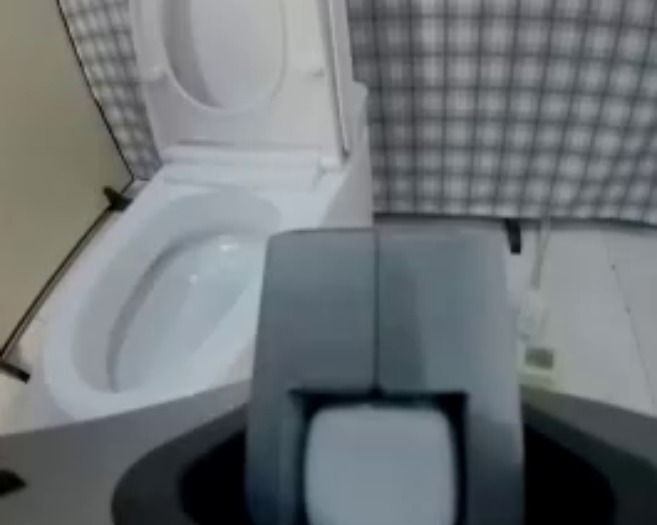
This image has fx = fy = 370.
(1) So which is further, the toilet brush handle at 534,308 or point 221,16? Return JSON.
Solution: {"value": "toilet brush handle at 534,308"}
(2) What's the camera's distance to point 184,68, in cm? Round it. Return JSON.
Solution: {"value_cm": 60}
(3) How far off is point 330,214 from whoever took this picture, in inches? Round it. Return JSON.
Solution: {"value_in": 23}
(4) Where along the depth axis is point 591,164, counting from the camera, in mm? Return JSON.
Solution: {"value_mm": 756}
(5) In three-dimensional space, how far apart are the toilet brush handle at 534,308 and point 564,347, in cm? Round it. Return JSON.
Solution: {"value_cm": 12}
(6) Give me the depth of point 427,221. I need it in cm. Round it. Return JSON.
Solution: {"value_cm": 107}
